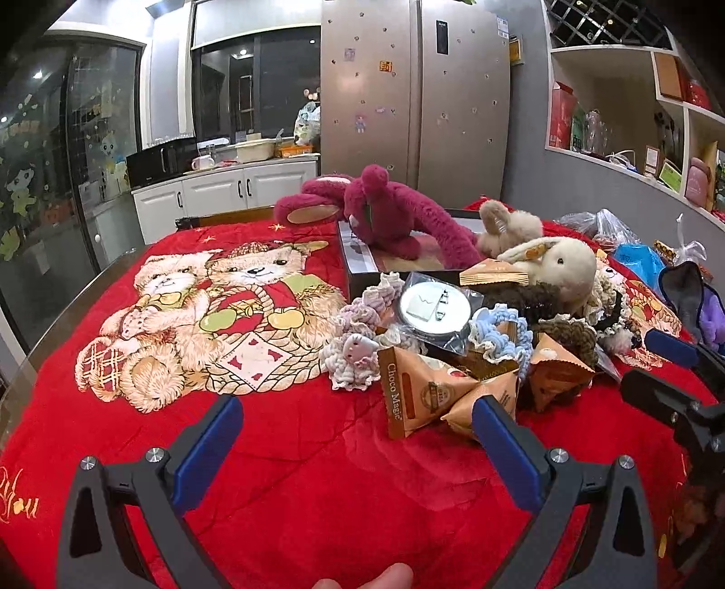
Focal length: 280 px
Question: For the log: distance between the surface at (537, 252) and the surface at (267, 178)? Roughly is fine. Answer in a sentence.
Answer: The distance from the surface at (537, 252) to the surface at (267, 178) is 161 cm.

Question: What's the z-distance of the surface at (319, 528) from the camera? Roughly is fine. Answer in a sentence.
Answer: The surface at (319, 528) has a depth from the camera of 11 cm.

Question: Calculate the distance from the surface at (298, 277) to the surface at (495, 333). Roughly is fine. Answer in a sentence.
Answer: A string stretched from the surface at (298, 277) to the surface at (495, 333) would measure 22 cm.

Question: What's the camera's distance to the surface at (537, 252)? Roughly is fine. Answer in a sentence.
Answer: The scene depth at the surface at (537, 252) is 20 cm.

Question: For the log: distance between the surface at (319, 528) and the surface at (337, 110)? Roughly is fine. Answer in a sentence.
Answer: The segment joining the surface at (319, 528) and the surface at (337, 110) has a length of 128 cm.

Question: Tell me which of the surface at (298, 277) and the surface at (337, 110) sits nearer to the lens. Answer in a sentence.
Answer: Checking the surface at (298, 277) against the surface at (337, 110), the one with less depth is the surface at (298, 277).

Question: depth check: the surface at (455, 169) vs the surface at (495, 333), which is farther
Answer in a sentence.
Answer: Of the surface at (455, 169) and the surface at (495, 333), the more distant from the viewpoint is the surface at (455, 169).

Question: how far away is the surface at (267, 178) from the camera in this shot
Roughly is fine. Answer in a sentence.
Answer: Along the camera's viewing axis, the surface at (267, 178) is 146 cm out.

